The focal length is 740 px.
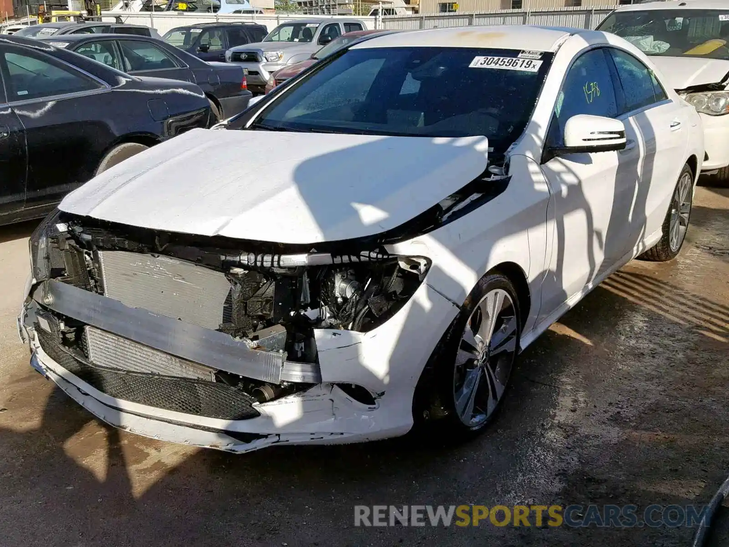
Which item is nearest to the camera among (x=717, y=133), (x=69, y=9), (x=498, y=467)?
(x=498, y=467)

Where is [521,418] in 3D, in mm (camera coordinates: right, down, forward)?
(751, 694, 3523)

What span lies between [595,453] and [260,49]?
13.8 metres

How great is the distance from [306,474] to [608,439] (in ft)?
4.54

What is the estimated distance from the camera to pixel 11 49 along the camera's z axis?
5914mm

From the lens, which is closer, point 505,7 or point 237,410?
point 237,410

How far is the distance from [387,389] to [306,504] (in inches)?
22.9

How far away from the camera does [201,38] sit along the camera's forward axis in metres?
18.2

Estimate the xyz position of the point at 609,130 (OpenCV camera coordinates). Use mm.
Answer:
(1180, -687, 3541)

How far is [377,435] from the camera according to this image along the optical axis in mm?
2781

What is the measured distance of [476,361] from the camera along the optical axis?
320cm

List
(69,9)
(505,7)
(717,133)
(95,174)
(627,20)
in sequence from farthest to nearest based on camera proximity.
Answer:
(505,7), (69,9), (627,20), (717,133), (95,174)

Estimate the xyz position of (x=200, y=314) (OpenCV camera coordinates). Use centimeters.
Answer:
(-64, 16, 287)

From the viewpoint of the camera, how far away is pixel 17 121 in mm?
5645

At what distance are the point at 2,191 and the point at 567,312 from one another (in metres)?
4.22

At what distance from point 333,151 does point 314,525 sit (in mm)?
1603

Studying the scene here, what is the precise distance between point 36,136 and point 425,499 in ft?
14.4

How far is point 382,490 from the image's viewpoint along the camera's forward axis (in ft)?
9.77

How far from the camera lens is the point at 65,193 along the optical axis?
19.4 ft

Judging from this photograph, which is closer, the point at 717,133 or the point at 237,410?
the point at 237,410

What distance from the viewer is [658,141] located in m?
4.72

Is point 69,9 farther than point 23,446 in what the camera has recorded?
Yes

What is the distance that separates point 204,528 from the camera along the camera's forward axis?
2.73 metres
